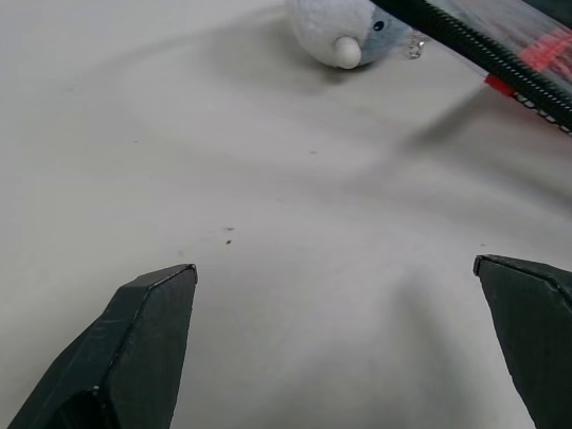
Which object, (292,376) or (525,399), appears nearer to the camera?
(525,399)

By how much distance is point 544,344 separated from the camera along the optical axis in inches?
2.97

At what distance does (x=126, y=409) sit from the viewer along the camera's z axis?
63 mm

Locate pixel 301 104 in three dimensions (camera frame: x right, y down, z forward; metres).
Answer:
(0.008, -0.057, 0.219)

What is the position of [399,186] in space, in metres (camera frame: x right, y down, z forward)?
(0.048, -0.012, 0.175)

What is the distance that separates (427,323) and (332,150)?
93mm

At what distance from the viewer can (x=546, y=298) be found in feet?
0.248

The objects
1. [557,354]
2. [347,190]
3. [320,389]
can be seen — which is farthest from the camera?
[347,190]

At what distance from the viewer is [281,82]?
23.4cm

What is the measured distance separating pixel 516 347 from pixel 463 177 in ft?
0.345

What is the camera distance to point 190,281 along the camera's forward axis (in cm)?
10.1

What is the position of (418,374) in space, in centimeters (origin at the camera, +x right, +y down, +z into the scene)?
(3.8, 4.6, 11.7)

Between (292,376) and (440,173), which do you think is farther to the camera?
(440,173)

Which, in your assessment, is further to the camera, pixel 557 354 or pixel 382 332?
pixel 382 332

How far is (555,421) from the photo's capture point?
0.232 ft

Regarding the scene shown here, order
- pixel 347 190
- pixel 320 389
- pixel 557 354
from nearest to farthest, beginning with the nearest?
pixel 557 354 → pixel 320 389 → pixel 347 190

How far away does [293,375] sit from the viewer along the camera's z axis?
0.387ft

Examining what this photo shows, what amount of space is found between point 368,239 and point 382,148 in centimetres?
5.8

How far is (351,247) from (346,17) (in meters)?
0.122

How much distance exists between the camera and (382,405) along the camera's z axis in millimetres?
112

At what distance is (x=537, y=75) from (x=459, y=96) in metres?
0.088

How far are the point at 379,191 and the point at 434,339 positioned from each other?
0.068m

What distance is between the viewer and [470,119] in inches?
8.15
